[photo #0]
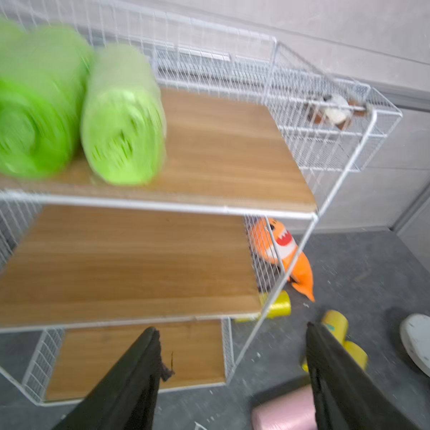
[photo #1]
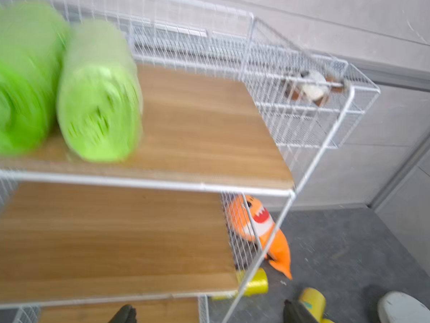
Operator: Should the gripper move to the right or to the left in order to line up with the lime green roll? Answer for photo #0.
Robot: Left.
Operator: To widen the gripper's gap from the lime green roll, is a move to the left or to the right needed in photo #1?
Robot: Right.
